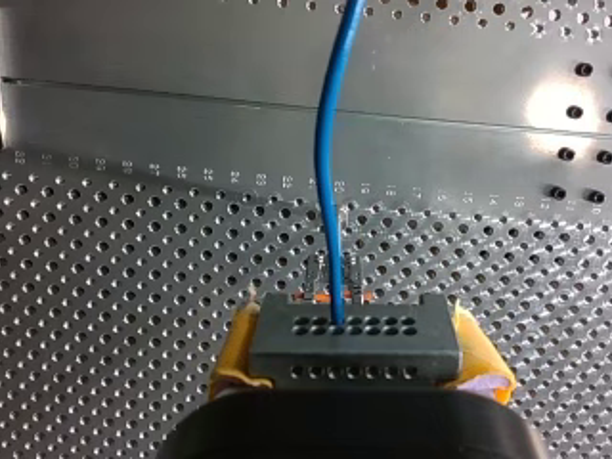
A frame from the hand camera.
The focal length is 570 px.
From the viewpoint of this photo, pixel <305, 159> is 0.436 m away.
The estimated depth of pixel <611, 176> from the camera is 0.426 m.
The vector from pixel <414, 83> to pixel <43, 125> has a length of 0.273 m.
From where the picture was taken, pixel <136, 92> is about 0.431 m away.
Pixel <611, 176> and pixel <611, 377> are 0.175 m apart.
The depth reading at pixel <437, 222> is 0.449 m.
